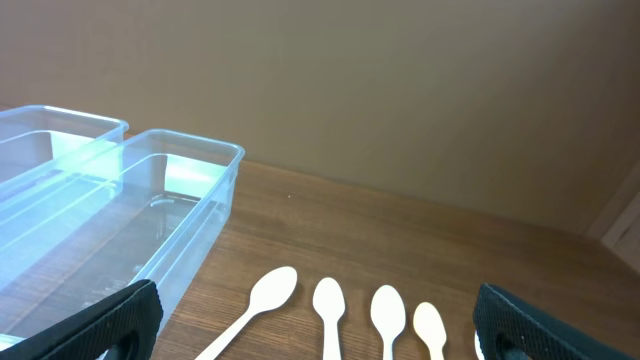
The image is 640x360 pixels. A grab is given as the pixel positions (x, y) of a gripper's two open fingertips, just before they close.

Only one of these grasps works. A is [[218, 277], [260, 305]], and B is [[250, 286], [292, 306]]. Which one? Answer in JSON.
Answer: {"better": "B", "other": "slips"}

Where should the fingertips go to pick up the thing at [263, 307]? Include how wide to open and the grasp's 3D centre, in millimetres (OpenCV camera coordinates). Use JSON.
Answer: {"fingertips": [[249, 282], [295, 308]], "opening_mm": 57, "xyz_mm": [-47, 120, 335]}

